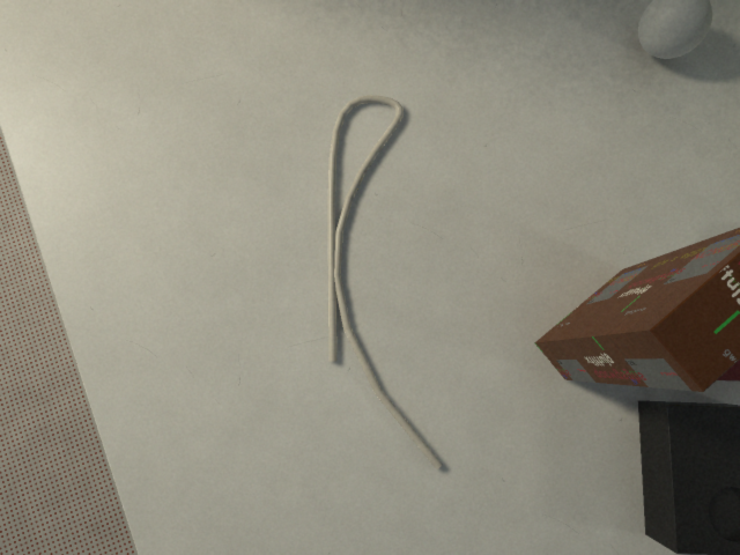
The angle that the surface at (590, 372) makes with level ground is 90°.
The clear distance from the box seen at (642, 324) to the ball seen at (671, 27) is 8 in.
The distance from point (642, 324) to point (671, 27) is 12 in.
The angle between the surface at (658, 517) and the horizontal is 90°.
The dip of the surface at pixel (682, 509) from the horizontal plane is 0°.
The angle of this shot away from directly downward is 10°.
